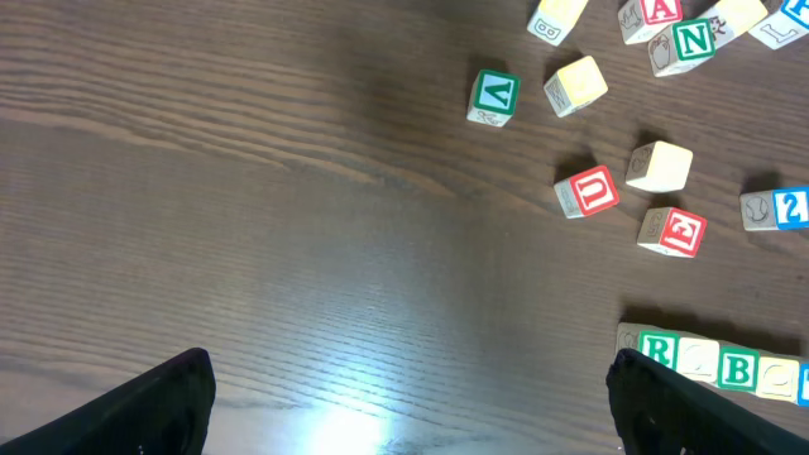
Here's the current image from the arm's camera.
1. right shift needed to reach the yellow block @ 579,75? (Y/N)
Y
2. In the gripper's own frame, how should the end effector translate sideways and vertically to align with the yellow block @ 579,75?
5.0in to the right and 1.6in up
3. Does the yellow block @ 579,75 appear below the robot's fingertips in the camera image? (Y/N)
N
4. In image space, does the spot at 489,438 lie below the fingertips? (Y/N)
Y
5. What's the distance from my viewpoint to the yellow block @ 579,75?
11.8in
